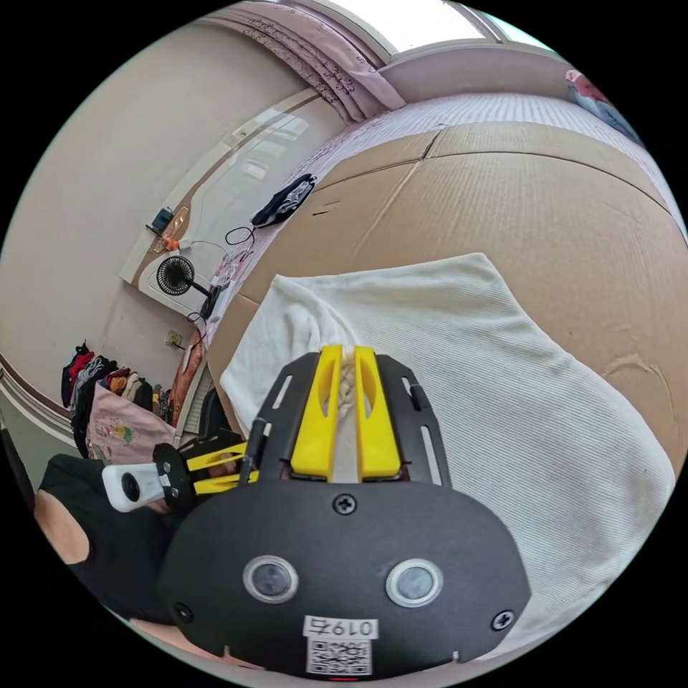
depth at the spot at [479, 353]:
21 centimetres
less depth (the spot at [171, 391] vs the spot at [317, 256]):
The spot at [317, 256]
Distance (the spot at [263, 216], the spot at [479, 353]):
143 centimetres
